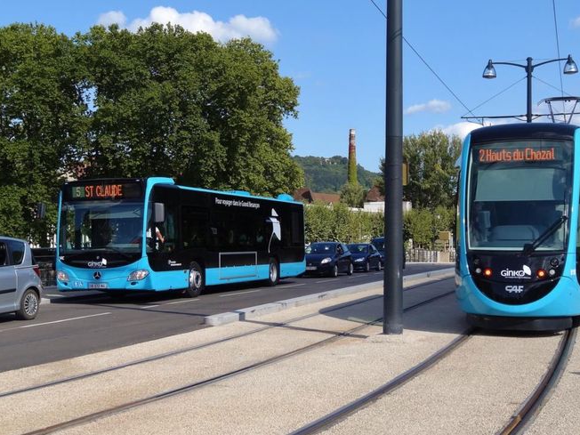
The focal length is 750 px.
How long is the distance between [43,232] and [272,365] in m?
28.4

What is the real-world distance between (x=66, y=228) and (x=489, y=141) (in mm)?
11616

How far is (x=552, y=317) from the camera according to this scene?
10.9 meters

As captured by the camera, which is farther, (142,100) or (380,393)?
(142,100)

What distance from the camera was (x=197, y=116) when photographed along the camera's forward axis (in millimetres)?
32905

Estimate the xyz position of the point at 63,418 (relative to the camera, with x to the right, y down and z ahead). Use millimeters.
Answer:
(-2002, 1781, 6729)

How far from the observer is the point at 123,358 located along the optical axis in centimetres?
1014

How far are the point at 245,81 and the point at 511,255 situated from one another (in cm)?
2494

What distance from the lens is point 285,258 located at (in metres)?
27.0

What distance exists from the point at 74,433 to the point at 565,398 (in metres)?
4.54

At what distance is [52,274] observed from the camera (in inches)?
1263

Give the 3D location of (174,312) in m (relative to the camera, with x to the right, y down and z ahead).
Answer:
(-2.55, 2.11, 16.73)

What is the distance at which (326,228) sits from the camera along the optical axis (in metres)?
63.5

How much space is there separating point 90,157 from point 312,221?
30.0 meters

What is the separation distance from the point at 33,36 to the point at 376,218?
4432 cm

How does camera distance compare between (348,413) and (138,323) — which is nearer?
(348,413)

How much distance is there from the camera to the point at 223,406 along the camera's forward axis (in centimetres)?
703

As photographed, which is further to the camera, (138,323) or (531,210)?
(138,323)

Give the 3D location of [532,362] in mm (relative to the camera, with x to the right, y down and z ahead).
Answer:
(3029, 1814, 9200)

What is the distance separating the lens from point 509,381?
804 centimetres

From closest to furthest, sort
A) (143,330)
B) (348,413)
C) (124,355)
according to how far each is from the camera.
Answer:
1. (348,413)
2. (124,355)
3. (143,330)

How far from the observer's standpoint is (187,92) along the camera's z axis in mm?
32992

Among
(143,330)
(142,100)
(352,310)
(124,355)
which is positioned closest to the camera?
(124,355)
